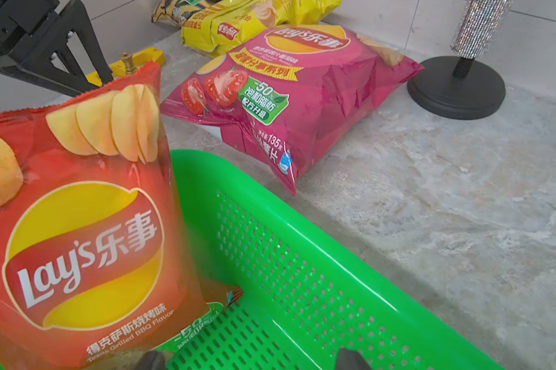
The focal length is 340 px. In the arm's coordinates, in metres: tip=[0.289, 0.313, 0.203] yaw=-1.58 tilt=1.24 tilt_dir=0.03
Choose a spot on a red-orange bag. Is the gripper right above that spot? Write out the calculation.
Red-orange bag: pixel (75, 250)
Where the gripper would land: below the picture
Gap right in the picture ≈ -0.102 m
Gap up in the picture ≈ 0.070 m
Picture right, in the arm's axes = (cos(yaw), sin(yaw)) = (cos(-1.58), sin(-1.58)) = (-0.009, -1.000)
Picture up, in the arm's axes = (-sin(yaw), cos(yaw)) = (1.000, -0.009)
Move = gap right × picture right + gap up × picture up = -0.102 × (-0.009, -1.000) + 0.070 × (1.000, -0.009) = (0.071, 0.101) m
Goal = tip + move = (0.289, 0.313) + (0.071, 0.101) = (0.360, 0.414) m
Length of the move = √(0.071² + 0.101²) = 0.123 m
Lined up (within 0.02 m)? 0.123 ≥ 0.02, so no
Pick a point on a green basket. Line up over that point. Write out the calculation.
Green basket: pixel (304, 271)
Where the gripper would land: below the picture
Gap right in the picture ≈ 0.023 m
Gap up in the picture ≈ 0.083 m
Picture right, in the arm's axes = (cos(yaw), sin(yaw)) = (cos(-1.58), sin(-1.58)) = (-0.009, -1.000)
Picture up, in the arm's axes = (-sin(yaw), cos(yaw)) = (1.000, -0.009)
Move = gap right × picture right + gap up × picture up = 0.023 × (-0.009, -1.000) + 0.083 × (1.000, -0.009) = (0.083, -0.024) m
Goal = tip + move = (0.289, 0.313) + (0.083, -0.024) = (0.372, 0.289) m
Length of the move = √(0.083² + (-0.024)²) = 0.086 m
Lined up already (within 0.02 m)? 0.086 ≥ 0.02, so no
